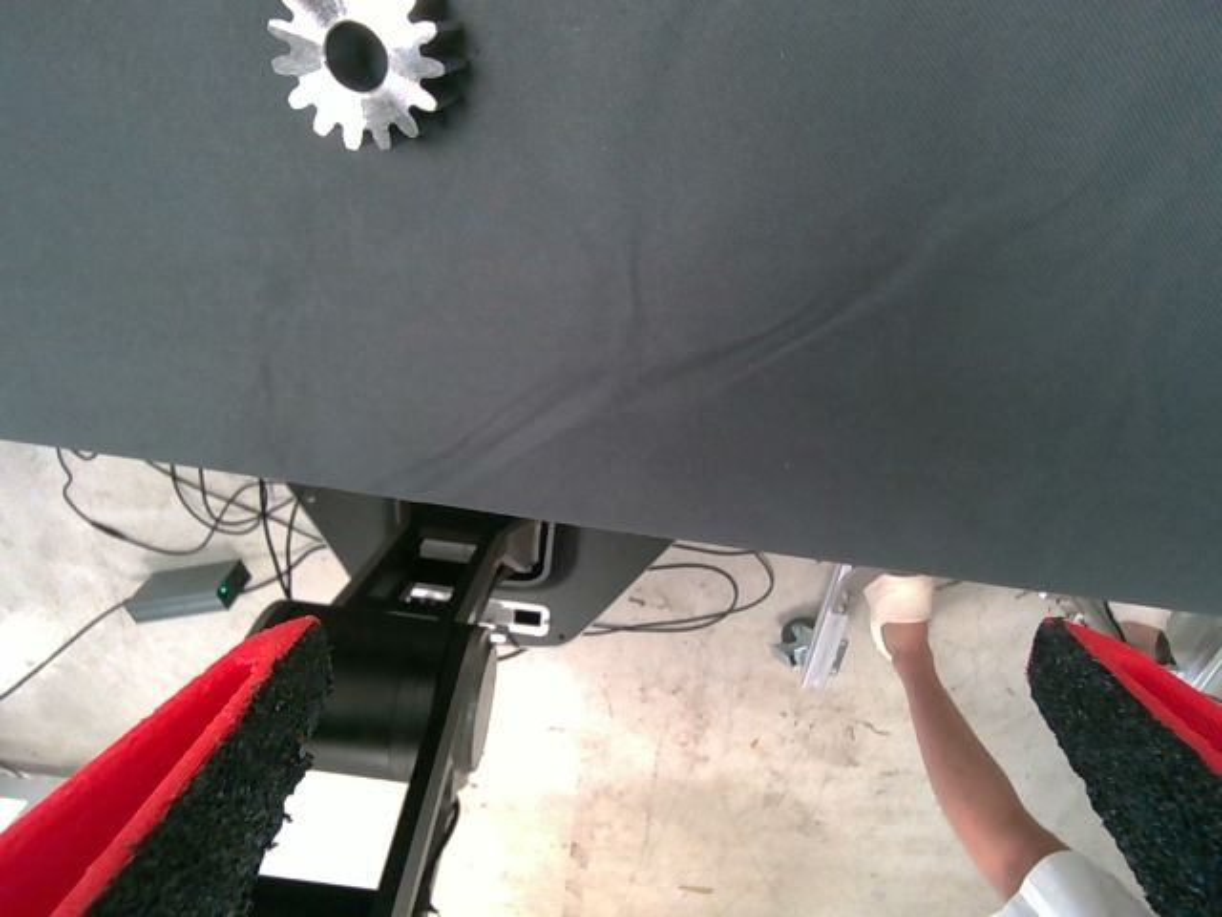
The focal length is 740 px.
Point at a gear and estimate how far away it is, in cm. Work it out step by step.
Position in the image: (358, 62)
Edges: (285, 75), (443, 75)
Apparent size = 443 - 285 = 158 px
Actual size ≈ 3.9 cm
Distance from the camera = focal length * actual size / apparent size = 740 * 3.9 / 158 = 18.3 cm
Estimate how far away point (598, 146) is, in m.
0.203
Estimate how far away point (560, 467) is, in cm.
26.0
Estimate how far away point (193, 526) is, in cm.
153.9
